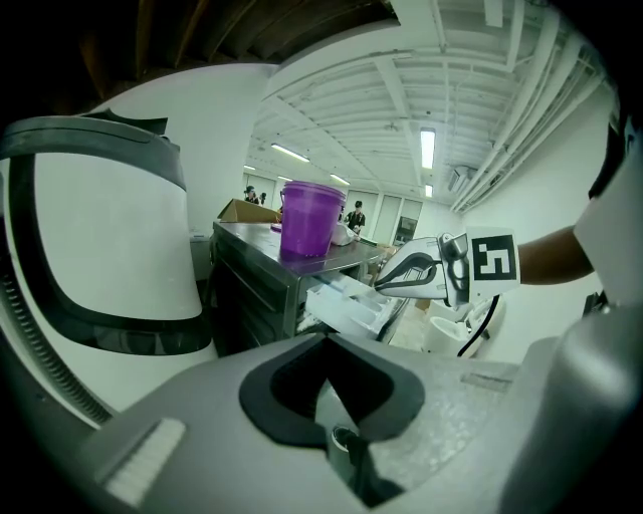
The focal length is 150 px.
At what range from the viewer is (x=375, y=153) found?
284.2 centimetres

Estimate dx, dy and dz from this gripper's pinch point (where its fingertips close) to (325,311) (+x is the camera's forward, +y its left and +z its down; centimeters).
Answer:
(17.5, 0.4, 4.8)

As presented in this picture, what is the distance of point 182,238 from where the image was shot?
23.1 centimetres

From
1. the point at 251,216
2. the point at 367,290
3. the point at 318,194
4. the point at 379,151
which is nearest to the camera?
the point at 318,194

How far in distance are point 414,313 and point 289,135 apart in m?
4.299

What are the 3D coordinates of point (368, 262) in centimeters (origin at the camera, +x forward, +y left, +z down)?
(45.7, -14.0, 1.0)

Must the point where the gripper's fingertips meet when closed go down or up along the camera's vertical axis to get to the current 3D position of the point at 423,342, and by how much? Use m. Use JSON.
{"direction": "down", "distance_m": 0.954}

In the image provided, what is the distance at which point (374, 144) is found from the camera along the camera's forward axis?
8.157 feet

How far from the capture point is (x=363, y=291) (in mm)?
351

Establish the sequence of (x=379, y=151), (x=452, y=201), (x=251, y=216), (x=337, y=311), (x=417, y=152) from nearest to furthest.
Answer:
(x=337, y=311), (x=251, y=216), (x=417, y=152), (x=379, y=151), (x=452, y=201)

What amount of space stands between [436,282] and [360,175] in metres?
4.918

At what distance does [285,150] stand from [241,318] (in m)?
3.699

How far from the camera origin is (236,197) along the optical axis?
4.362 feet

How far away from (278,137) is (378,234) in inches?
150.63

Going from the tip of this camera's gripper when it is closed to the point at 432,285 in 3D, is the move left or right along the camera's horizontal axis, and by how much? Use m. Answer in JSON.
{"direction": "right", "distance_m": 0.143}

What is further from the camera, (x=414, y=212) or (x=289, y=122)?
(x=414, y=212)

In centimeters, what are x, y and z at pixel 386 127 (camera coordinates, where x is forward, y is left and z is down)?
(147.2, -79.8, -165.5)

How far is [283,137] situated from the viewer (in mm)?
2822

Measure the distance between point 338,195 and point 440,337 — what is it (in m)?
1.848

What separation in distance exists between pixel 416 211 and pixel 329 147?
3071 millimetres

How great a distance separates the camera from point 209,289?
591mm

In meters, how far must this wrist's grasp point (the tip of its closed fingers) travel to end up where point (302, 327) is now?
0.217

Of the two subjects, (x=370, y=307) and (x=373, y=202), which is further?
(x=373, y=202)

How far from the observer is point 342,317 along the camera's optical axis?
0.861 feet

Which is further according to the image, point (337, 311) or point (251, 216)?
point (251, 216)

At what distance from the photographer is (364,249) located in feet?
1.947

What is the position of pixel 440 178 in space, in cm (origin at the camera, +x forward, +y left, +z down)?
(273.8, -271.6, -187.8)
